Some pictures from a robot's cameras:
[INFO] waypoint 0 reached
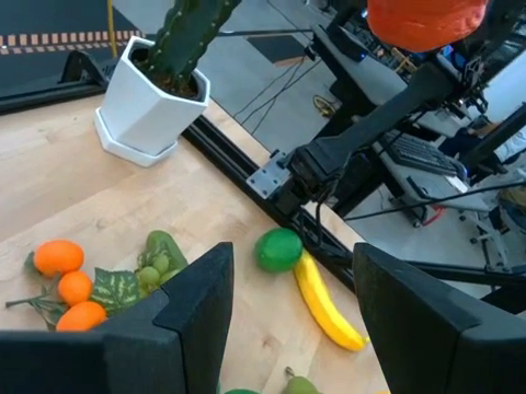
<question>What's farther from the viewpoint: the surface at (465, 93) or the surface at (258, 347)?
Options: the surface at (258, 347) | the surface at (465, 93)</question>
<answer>the surface at (465, 93)</answer>
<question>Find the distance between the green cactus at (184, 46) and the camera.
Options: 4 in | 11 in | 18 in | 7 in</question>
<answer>18 in</answer>
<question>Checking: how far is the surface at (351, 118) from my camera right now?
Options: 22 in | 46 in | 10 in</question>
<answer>46 in</answer>
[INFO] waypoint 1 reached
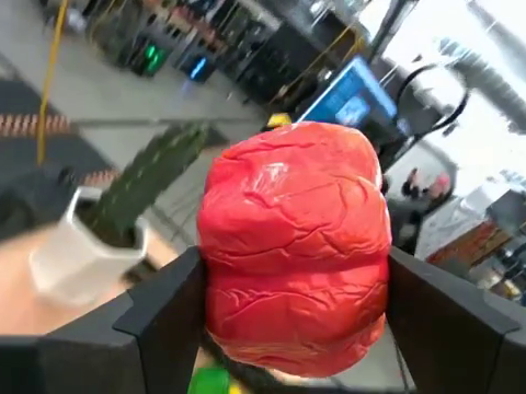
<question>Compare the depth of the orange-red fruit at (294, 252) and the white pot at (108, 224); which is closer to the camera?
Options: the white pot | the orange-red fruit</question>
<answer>the orange-red fruit</answer>
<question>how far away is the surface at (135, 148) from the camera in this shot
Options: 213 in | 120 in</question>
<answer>120 in</answer>
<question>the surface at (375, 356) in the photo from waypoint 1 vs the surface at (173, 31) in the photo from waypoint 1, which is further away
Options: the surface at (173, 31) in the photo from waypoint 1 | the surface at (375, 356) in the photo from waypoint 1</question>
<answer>the surface at (173, 31) in the photo from waypoint 1</answer>
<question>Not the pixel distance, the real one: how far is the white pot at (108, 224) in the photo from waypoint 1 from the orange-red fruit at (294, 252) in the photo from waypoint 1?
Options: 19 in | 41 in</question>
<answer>19 in</answer>
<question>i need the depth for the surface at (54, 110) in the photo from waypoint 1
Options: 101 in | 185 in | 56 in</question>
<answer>101 in</answer>
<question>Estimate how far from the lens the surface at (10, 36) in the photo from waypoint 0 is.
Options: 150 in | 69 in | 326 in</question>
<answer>69 in</answer>
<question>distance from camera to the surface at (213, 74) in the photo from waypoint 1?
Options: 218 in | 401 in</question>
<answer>218 in</answer>
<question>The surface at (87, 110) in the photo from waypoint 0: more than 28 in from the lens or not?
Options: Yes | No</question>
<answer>No</answer>
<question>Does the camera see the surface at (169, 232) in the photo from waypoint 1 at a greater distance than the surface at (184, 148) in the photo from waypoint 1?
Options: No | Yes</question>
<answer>Yes</answer>
